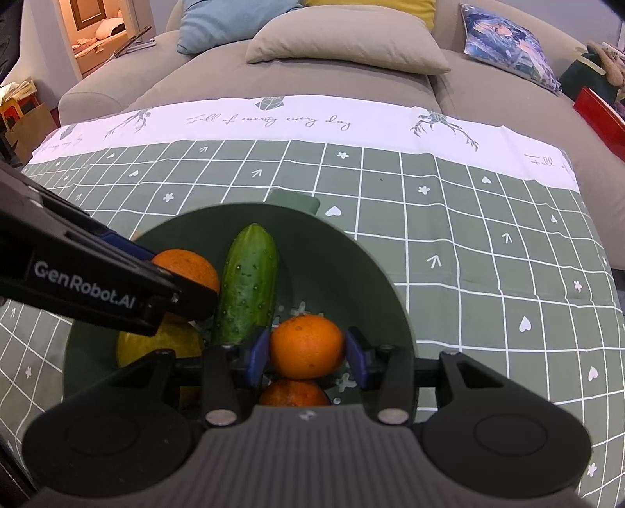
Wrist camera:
### Tell me the distance from the viewpoint to the beige fabric sofa at column 488, row 90.
48.5cm

### Which is nearest the camera out of the green checked tablecloth at column 468, row 242 and point column 105, row 301?
Point column 105, row 301

### If I'm looking through this camera, how far away is point column 398, row 206?
28.5cm

